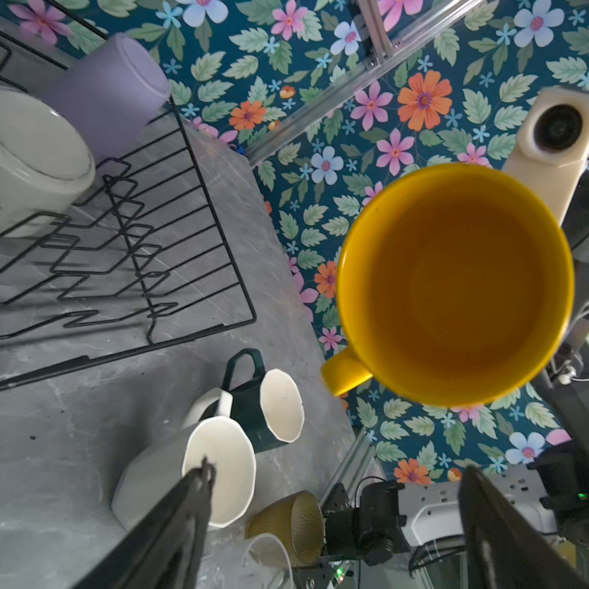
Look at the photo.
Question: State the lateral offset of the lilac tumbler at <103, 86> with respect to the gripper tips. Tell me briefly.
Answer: Approximately 0.218m left.

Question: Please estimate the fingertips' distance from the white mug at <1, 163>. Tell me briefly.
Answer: The fingertips are 0.304m from the white mug at <1, 163>.

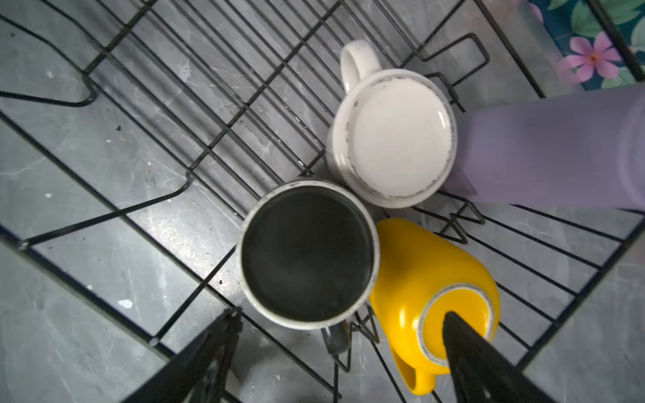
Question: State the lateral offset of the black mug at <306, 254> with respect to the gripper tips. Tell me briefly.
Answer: Approximately 0.016m left.

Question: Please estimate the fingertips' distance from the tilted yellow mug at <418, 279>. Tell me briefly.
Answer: The fingertips are 0.067m from the tilted yellow mug at <418, 279>.

